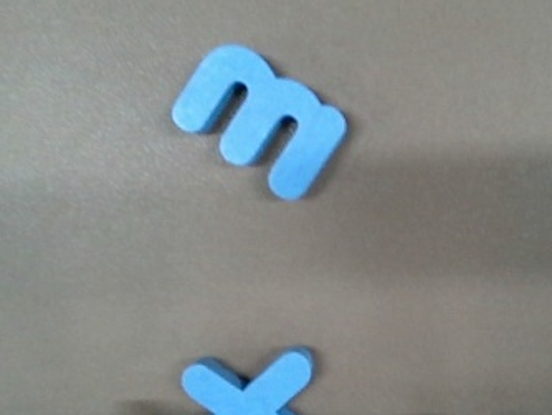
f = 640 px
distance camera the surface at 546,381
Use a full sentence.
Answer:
Along the camera's viewing axis, the surface at 546,381 is 15.1 cm out.
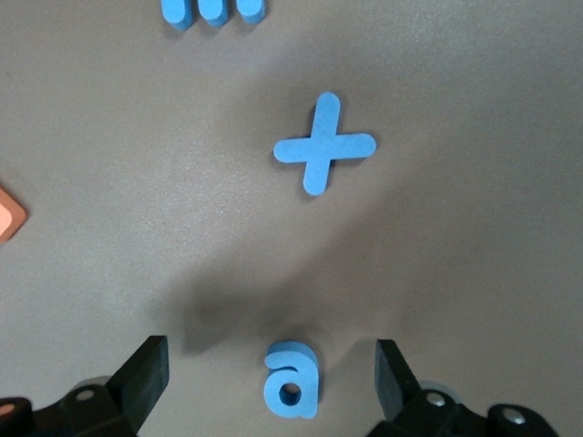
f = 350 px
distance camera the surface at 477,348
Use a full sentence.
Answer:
Along the camera's viewing axis, the surface at 477,348 is 15.3 cm out.
